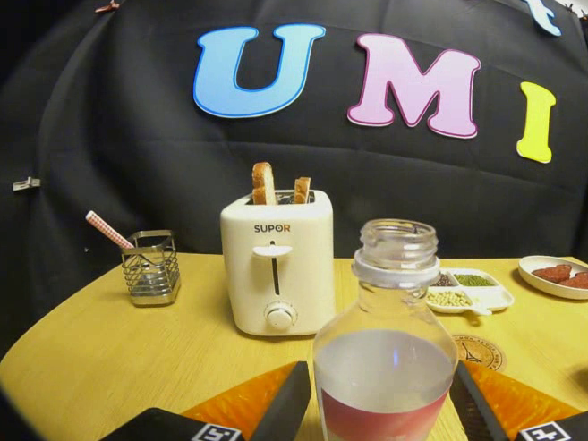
<question>Of pixel (379, 260) and pixel (163, 347), which lies nearer to the camera?</question>
<answer>pixel (379, 260)</answer>
<question>Of the round tan coaster located at (482, 351) and pixel (350, 159), which lies nearer to the camera?</question>
<answer>round tan coaster located at (482, 351)</answer>
<question>What distance separates the cream toaster located at (277, 271) from the camera? [m] Leave out the unit.</question>
<answer>0.294</answer>
<question>How far does pixel (549, 382) lie from the point of view of this shot? [m] Leave out the unit.</question>
<answer>0.163</answer>
<question>depth of pixel (254, 50)
[m] Leave out the unit.</question>
<answer>0.604</answer>
<question>Find the depth of pixel (587, 398). [m] Leave out the unit.</question>
<answer>0.117</answer>
